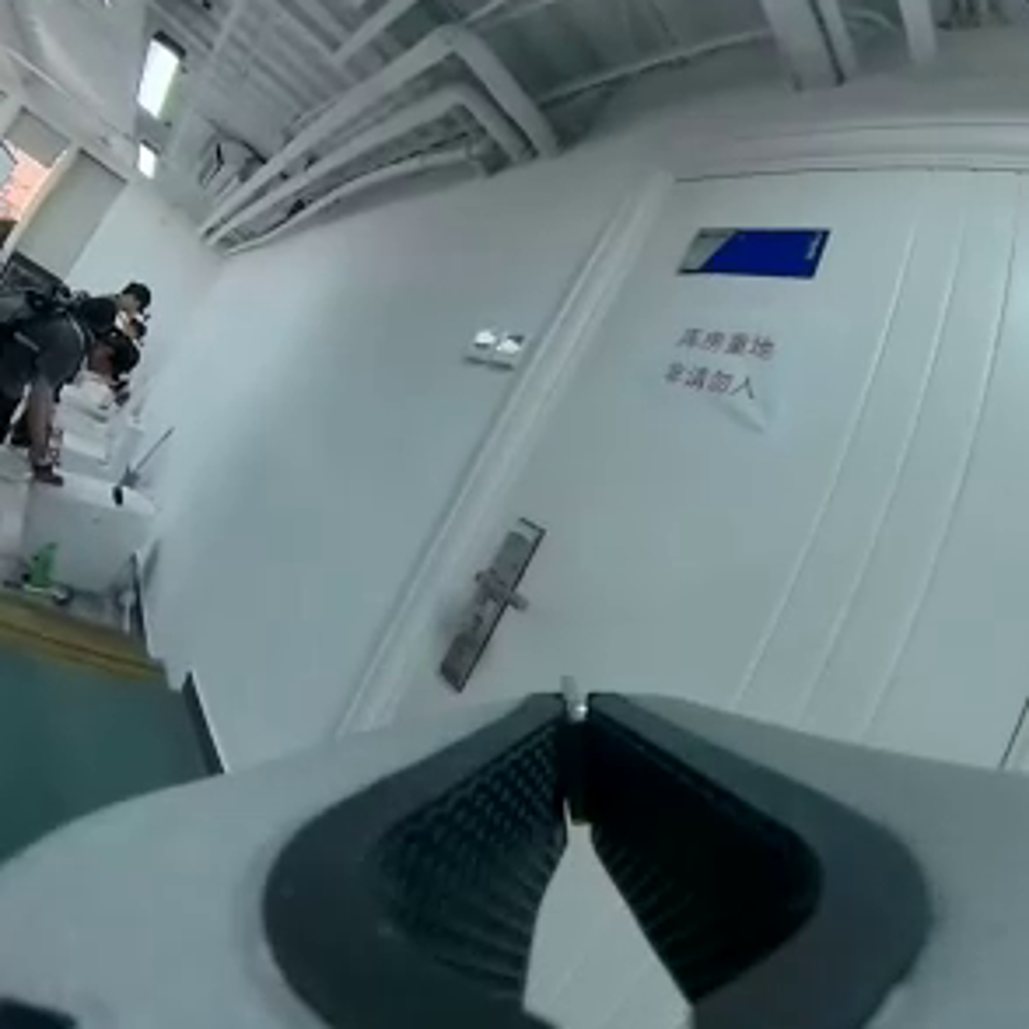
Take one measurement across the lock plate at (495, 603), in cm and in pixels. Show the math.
Real size ≈ 33.2 cm
Edge pixels: (456, 689), (525, 524)
Apparent size = √((525 - 456)² + (689 - 524)²) = 179 px
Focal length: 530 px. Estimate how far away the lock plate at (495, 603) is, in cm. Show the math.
Distance from the camera = focal length · real size / apparent size = 530 · 33.2 / 179 = 98.3 cm
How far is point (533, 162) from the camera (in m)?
1.66
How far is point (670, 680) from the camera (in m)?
0.70
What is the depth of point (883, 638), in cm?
56.2
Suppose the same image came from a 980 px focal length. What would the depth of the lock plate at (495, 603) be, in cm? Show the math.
Distance from the camera = focal length · real size / apparent size = 980 · 33.2 / 179 = 181.8 cm
